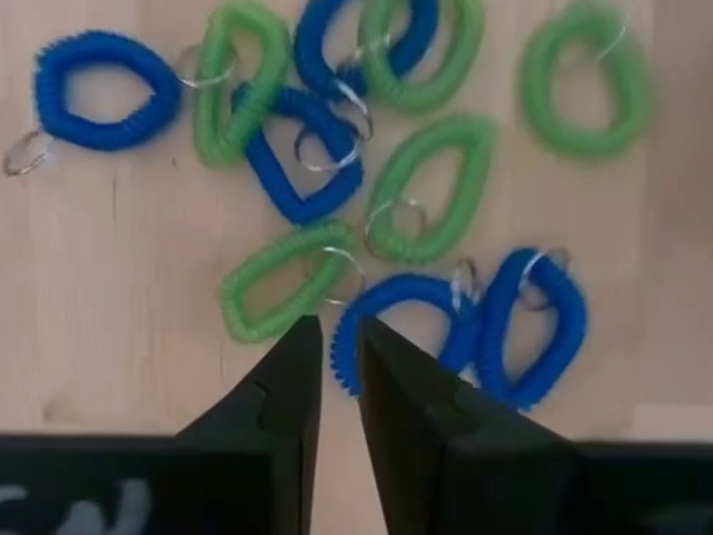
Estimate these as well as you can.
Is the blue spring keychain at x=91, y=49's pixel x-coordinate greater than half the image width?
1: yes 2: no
2
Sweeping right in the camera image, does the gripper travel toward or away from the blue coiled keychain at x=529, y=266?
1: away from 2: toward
2
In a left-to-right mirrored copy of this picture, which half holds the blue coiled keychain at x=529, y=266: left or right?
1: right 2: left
2
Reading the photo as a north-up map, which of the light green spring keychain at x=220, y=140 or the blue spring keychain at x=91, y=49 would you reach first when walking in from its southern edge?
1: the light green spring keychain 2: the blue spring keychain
1
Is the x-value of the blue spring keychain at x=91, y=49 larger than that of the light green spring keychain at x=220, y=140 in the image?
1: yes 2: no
2
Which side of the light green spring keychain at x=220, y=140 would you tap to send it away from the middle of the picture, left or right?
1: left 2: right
2
